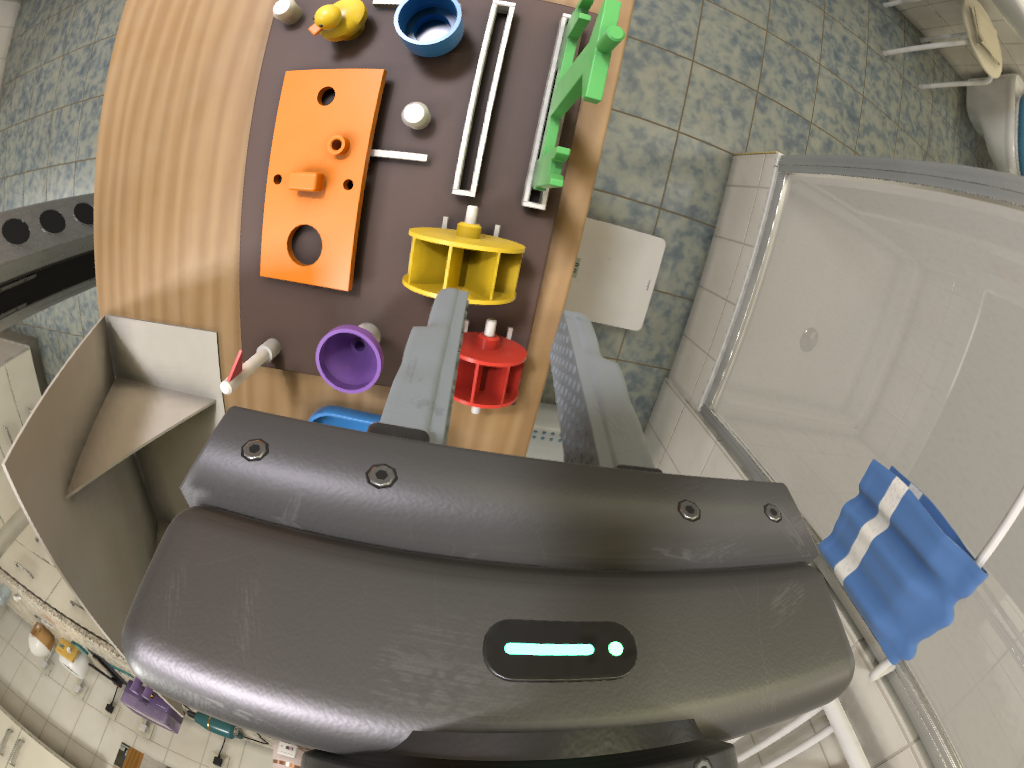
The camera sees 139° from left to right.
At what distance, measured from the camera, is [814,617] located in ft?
0.16

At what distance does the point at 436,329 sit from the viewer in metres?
0.12

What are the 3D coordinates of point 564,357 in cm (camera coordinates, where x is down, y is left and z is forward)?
(-0.9, -1.7, 13.5)

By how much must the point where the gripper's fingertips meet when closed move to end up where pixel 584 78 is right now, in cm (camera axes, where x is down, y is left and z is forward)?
(-12.3, -3.5, 1.1)

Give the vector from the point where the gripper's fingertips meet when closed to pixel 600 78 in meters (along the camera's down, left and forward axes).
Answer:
(-0.115, -0.040, 0.001)

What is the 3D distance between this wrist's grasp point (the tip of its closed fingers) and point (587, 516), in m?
0.10

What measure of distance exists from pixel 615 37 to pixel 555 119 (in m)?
0.15

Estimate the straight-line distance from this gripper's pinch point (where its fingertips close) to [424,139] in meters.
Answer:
0.25

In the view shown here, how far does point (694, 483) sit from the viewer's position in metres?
0.07

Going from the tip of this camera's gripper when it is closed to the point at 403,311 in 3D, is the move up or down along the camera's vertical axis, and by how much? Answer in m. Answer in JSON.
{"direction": "up", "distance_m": 0.043}

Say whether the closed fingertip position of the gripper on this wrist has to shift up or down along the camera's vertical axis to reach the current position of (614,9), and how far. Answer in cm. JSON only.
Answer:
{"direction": "up", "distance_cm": 15.0}

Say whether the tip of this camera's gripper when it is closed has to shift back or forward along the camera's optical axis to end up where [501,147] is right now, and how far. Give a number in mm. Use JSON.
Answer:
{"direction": "forward", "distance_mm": 160}

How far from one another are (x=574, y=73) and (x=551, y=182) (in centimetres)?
6.8

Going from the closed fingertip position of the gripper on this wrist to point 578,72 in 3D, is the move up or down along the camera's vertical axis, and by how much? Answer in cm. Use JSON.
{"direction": "up", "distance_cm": 14.2}

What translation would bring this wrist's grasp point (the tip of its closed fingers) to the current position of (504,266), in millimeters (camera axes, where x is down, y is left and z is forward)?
(-66, 5, 155)

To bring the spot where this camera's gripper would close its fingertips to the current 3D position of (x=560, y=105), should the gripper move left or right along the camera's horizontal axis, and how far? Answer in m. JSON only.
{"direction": "right", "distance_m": 0.032}

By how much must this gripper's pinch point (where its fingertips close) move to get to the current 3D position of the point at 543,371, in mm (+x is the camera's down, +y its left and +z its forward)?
(10, -31, 258)

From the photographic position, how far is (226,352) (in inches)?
14.95

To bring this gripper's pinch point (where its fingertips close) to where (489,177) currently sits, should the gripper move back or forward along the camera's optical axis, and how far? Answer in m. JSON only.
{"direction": "forward", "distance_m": 0.170}

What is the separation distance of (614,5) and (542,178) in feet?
0.43
